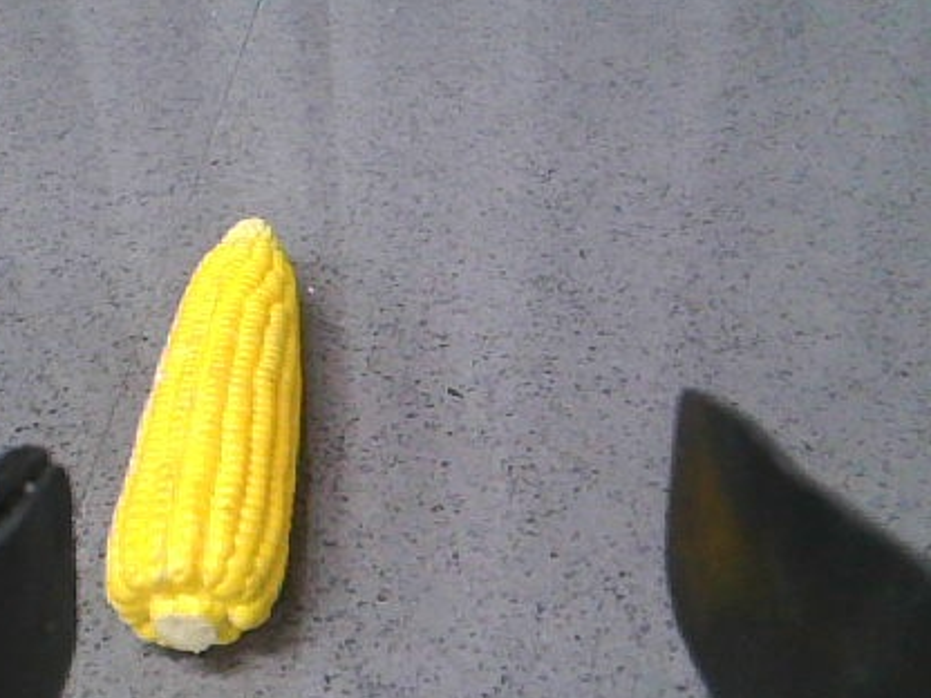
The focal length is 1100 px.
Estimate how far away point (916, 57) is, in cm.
57.9
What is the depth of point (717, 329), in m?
0.420
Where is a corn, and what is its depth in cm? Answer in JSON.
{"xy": [195, 560], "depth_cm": 29.6}
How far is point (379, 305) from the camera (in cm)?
43.9
